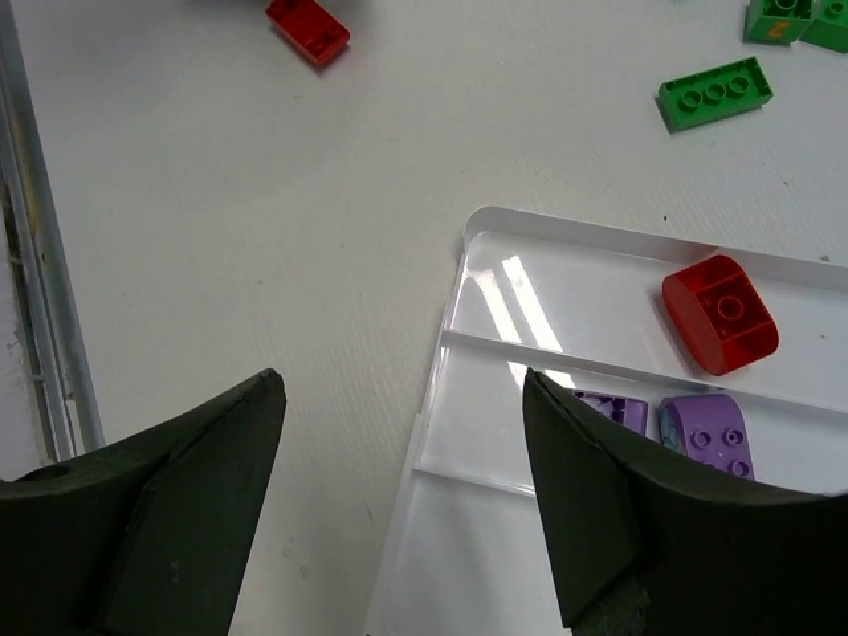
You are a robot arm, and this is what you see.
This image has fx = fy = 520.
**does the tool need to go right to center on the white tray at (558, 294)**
yes

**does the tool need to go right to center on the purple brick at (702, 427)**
yes

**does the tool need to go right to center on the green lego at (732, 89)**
yes

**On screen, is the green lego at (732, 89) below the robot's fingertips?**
no

